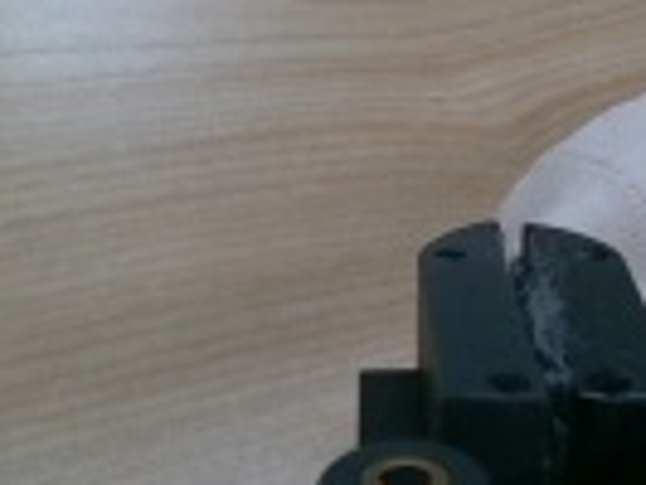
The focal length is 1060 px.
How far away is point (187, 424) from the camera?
0.137 meters

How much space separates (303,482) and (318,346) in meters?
0.021

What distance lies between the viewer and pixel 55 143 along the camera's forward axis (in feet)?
0.531

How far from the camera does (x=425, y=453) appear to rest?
3.04 inches

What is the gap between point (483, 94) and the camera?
186 millimetres

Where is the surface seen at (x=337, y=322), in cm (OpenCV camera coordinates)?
(0.2, 1.2, 15.1)

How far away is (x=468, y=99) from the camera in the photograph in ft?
0.603

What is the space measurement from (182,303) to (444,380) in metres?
0.070

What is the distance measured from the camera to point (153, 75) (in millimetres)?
174

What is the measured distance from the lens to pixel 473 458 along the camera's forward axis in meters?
0.082

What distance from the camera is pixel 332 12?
19.1cm

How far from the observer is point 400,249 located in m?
0.161

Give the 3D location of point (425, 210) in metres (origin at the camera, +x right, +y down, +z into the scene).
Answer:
(0.016, -0.005, 0.166)

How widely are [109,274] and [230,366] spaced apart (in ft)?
0.071

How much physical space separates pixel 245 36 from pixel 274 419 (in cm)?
7.3

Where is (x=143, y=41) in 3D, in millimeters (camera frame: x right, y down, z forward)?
(-29, -33, 178)

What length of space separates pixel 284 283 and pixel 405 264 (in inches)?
0.76

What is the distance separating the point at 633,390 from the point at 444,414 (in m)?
0.015
